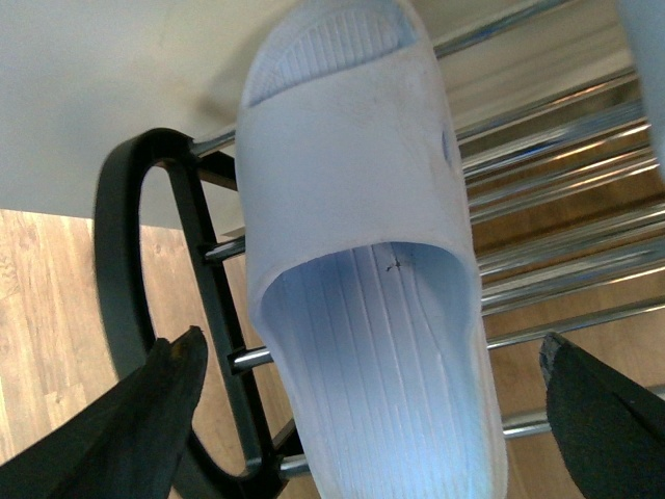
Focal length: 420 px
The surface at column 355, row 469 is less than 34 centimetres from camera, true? yep
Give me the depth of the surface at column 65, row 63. About 18.5 centimetres.
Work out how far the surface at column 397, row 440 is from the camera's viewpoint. Around 15.6 centimetres.
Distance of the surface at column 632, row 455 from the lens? Depth: 7.2 centimetres.
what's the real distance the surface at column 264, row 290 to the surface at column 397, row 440 That's roughly 7.5 centimetres.
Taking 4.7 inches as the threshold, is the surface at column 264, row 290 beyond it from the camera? yep
